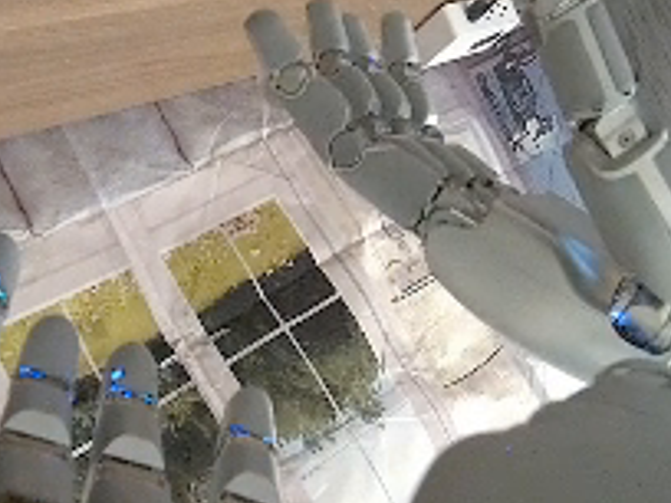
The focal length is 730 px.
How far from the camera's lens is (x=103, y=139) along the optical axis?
0.75 m

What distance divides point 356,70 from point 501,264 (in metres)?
0.10

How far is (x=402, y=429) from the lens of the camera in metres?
0.76

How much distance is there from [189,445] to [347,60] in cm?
44.9

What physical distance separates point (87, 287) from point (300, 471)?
266 mm

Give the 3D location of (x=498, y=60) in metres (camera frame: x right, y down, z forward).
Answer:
(0.226, -0.247, 1.168)

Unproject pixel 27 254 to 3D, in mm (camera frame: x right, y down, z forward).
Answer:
(-293, 4, 668)

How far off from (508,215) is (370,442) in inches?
19.32

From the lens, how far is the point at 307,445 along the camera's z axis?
70.8 cm

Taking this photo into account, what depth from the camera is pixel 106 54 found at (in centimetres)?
65.2

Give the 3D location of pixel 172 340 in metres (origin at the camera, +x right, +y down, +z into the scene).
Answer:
(-0.166, 0.083, 0.713)

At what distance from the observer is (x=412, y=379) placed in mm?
794

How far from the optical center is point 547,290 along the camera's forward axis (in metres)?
0.28

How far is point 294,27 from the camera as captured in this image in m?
0.82

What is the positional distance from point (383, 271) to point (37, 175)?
14.95 inches

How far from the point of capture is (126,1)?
1.969 feet

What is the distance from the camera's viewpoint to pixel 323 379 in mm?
748
